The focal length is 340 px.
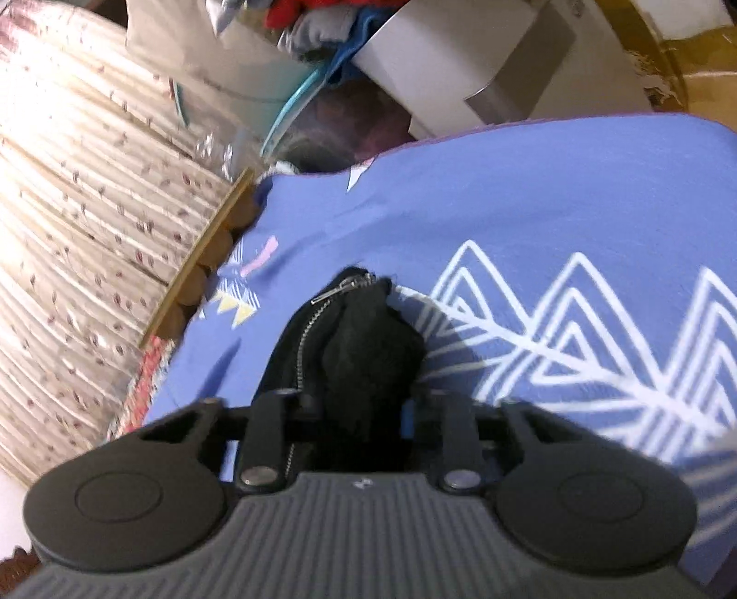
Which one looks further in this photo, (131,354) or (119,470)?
(131,354)

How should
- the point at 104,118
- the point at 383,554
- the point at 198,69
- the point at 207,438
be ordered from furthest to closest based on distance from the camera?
the point at 104,118
the point at 198,69
the point at 207,438
the point at 383,554

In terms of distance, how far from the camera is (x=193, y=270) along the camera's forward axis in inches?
24.84

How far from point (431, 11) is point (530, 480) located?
1.192 feet

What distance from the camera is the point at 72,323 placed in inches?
41.94

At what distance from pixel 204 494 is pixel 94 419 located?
1682mm

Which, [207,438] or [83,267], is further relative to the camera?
[83,267]

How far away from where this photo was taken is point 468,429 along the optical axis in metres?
0.072

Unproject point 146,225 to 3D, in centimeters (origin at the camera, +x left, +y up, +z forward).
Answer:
(81.8, 26.8, 112.0)

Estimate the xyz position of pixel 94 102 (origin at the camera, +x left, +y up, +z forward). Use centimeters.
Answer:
(108.3, 79.1, 92.0)

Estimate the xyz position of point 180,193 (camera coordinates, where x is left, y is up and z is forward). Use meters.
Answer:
(0.679, 0.389, 1.144)

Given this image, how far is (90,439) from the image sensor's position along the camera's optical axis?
1125 mm

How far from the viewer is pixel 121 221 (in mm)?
1075

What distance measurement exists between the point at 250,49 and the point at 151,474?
503 mm

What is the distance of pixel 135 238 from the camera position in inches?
43.91

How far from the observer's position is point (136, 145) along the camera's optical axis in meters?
1.035

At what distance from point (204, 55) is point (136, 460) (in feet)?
1.891

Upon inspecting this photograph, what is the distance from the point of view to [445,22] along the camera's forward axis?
0.249 meters

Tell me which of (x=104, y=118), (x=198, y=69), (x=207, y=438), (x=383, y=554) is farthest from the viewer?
(x=104, y=118)

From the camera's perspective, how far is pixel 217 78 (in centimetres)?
45.6

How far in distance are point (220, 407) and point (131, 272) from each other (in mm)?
1368

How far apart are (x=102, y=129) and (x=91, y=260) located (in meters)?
0.534
